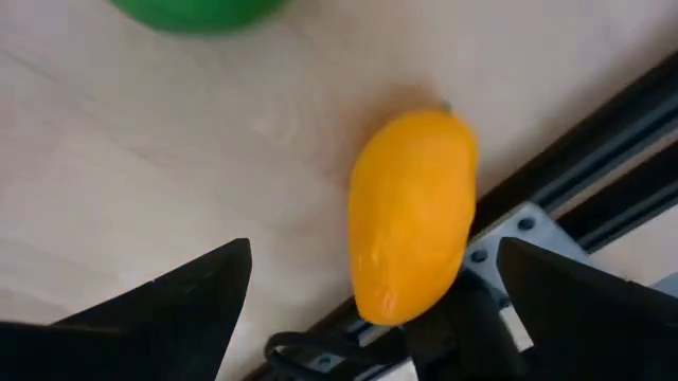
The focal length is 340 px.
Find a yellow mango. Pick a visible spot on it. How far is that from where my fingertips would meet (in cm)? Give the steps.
Where the fingertips would meet: at (373, 251), depth ≈ 10.9 cm
Yellow mango: at (410, 213), depth ≈ 14.5 cm
Forward = object depth - fingertip depth = 14.5 - 10.9 = 3.6 cm
Right of the fingertips ≈ 1.9 cm
Down from the fingertips ≈ -1.0 cm
Total distance = √(forward² + right² + down²) = √(3.6² + 1.9² + (-1.0)²) = 4.2 cm
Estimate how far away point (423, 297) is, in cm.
16.2
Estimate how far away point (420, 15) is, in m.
0.142
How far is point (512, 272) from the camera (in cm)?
9.9
